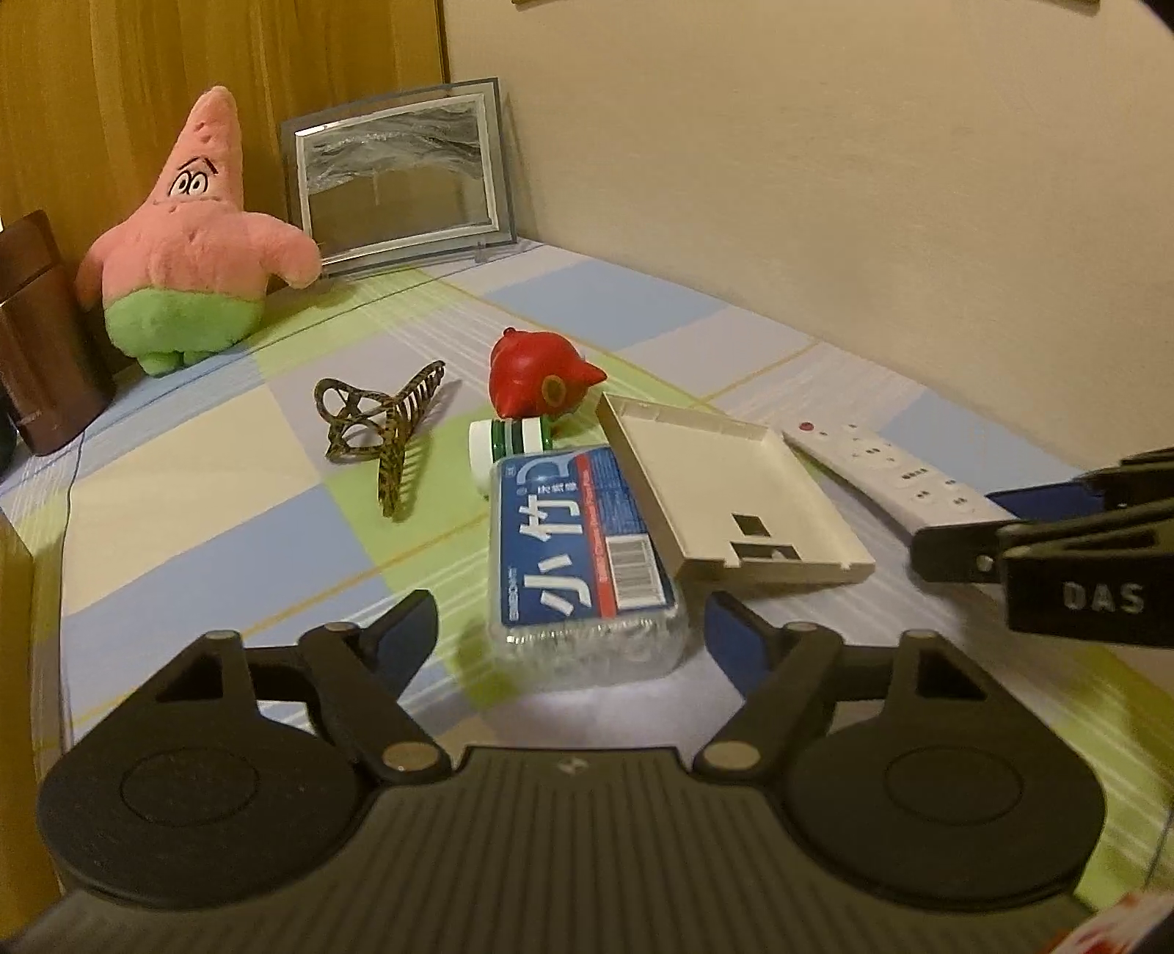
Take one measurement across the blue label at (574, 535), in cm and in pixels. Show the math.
Physical size ≈ 4.5 cm
Opposite edges: (501, 543), (647, 528)
Apparent size = √((647 - 501)² + (543 - 528)²) = 147 px
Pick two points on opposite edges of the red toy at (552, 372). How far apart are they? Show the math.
Physical size ≈ 5.2 cm
Opposite edges: (489, 372), (604, 372)
Apparent size = 604 - 489 = 115 px
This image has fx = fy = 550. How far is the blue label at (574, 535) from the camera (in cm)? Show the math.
Depth = focal length · physical size / apparent size = 550 · 4.5 / 147 = 16.8 cm
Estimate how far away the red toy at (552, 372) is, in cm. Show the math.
Depth = focal length · physical size / apparent size = 550 · 5.2 / 115 = 24.9 cm
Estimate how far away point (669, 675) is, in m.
0.159
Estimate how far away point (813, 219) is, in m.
0.292
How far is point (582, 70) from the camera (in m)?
0.366
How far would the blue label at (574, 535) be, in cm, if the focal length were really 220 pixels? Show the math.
Depth = focal length · physical size / apparent size = 220 · 4.5 / 147 = 6.7 cm
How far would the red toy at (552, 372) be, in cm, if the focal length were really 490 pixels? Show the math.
Depth = focal length · physical size / apparent size = 490 · 5.2 / 115 = 22.2 cm
